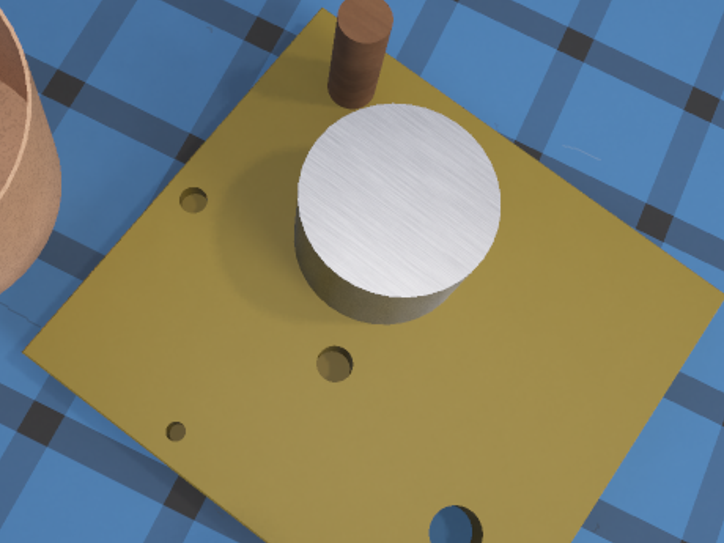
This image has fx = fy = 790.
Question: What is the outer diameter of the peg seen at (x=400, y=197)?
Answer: 2.1 in.

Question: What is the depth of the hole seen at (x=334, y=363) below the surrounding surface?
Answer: 0.4 in.

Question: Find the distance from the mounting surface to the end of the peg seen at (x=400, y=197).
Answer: 1.4 in.

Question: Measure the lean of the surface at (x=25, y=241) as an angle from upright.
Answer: 7°.

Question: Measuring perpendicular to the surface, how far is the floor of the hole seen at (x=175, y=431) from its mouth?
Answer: 0.3 in.

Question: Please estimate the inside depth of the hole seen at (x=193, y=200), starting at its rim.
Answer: 0.2 in.

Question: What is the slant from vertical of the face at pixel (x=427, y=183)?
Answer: 90°.

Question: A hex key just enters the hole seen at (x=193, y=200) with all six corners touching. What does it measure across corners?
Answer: 0.3 in.

